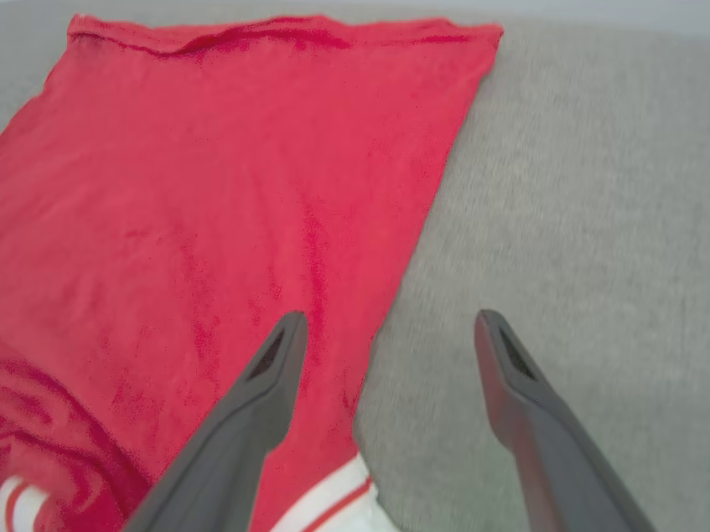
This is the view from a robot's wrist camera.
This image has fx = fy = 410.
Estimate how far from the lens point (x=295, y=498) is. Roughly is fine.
0.17 m.
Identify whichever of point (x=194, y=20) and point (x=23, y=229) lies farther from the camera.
Point (x=194, y=20).
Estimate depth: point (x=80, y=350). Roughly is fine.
0.22 m.
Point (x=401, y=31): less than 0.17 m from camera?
No.
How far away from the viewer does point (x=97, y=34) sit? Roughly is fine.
0.37 m.
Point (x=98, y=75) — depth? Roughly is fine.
0.35 m.
